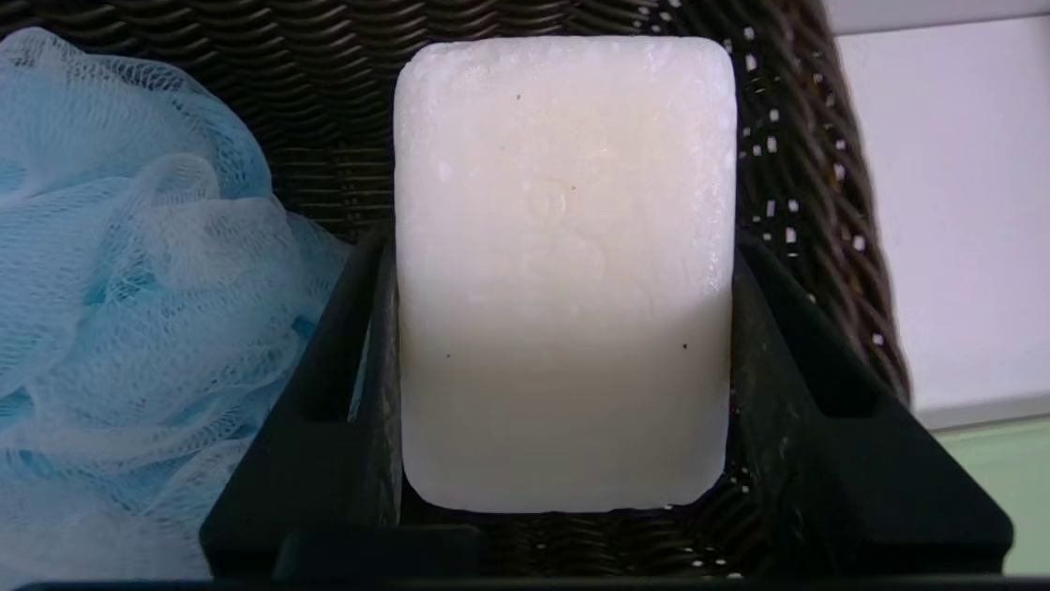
Please estimate the real-world length of the white soap bar, taking its longest visible dimension.
A. 0.09 m B. 0.15 m
A. 0.09 m
will need to grip the white soap bar, how wide is it
A. 0.06 m B. 0.11 m
A. 0.06 m
If you stretched a string from the white soap bar at (566, 272) straight to the blue bath pouf at (87, 292), how long would it be?
A. 0.17 m B. 0.05 m C. 0.10 m D. 0.31 m
C. 0.10 m
Depth to the white soap bar, please.
A. 0.51 m B. 0.24 m C. 0.11 m
C. 0.11 m
